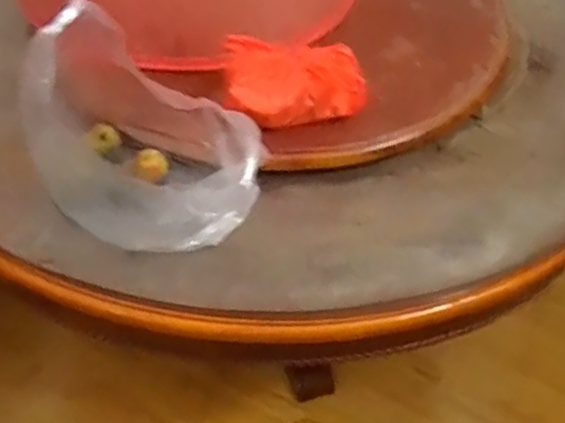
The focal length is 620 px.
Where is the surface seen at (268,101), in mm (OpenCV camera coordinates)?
(-19, -142, 800)

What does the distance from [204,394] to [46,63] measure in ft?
3.185

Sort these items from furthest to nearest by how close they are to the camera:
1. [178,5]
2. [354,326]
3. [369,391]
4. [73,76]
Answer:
[369,391]
[178,5]
[73,76]
[354,326]

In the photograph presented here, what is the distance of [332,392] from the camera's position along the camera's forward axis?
4.481ft

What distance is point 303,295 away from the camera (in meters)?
0.720

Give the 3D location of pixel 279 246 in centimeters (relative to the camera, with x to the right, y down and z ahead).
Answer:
(-0.4, 4.2, 74.8)

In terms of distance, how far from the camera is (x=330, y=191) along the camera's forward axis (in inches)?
31.82

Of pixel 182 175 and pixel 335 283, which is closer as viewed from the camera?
pixel 335 283

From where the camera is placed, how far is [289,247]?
74.9 centimetres

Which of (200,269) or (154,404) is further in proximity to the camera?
(154,404)

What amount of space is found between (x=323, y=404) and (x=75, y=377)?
1.899 feet

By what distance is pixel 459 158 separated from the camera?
0.860 meters

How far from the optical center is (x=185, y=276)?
731 millimetres

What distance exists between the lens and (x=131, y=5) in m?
0.816

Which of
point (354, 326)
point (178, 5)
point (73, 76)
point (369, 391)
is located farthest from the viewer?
point (369, 391)

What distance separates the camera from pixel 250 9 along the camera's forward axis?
0.903 meters

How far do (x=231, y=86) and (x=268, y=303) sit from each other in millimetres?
283

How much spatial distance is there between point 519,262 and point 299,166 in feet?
0.978

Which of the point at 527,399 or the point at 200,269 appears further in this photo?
the point at 527,399

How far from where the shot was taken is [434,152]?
86.1cm

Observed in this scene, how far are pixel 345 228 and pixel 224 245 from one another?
0.156 meters

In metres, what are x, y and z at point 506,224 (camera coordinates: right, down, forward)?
(0.285, 0.017, 0.788)
